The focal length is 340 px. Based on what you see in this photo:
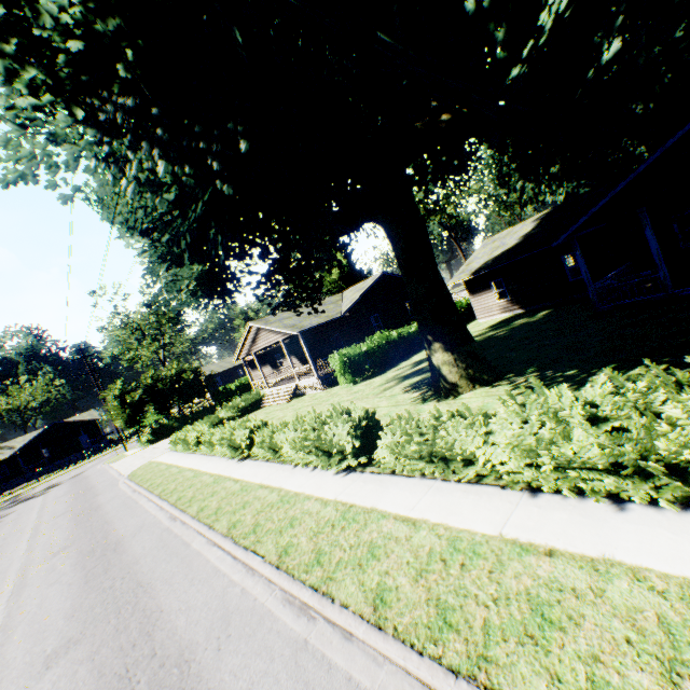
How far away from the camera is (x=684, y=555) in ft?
12.2

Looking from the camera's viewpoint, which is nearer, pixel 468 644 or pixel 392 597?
pixel 468 644

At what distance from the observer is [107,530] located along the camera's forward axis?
1284 cm

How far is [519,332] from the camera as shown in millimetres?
17766

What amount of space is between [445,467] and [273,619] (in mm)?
3999

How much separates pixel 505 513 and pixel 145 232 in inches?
546

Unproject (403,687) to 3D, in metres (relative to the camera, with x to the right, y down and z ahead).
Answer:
(0.62, 3.62, 3.65)

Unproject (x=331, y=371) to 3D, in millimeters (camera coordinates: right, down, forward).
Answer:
(-964, 1890, 24688)

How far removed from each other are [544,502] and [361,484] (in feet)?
13.3

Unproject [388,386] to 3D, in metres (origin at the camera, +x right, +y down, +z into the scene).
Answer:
(2.23, 2.12, 17.61)

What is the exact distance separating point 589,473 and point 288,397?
2183cm

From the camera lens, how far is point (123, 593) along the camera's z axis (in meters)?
7.88

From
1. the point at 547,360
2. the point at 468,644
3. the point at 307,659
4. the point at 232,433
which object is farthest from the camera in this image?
the point at 232,433

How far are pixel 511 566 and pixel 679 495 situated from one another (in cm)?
229

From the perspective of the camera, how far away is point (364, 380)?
22062 millimetres

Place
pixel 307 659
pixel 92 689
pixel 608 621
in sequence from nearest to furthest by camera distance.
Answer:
pixel 608 621
pixel 307 659
pixel 92 689

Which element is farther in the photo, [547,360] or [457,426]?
[547,360]

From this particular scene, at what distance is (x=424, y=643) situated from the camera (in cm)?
389

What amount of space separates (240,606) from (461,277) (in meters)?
23.8

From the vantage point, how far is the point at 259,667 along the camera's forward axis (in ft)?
15.0

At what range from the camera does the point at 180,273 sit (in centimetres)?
1162

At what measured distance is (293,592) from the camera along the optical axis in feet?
18.4

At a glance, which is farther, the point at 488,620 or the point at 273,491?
the point at 273,491
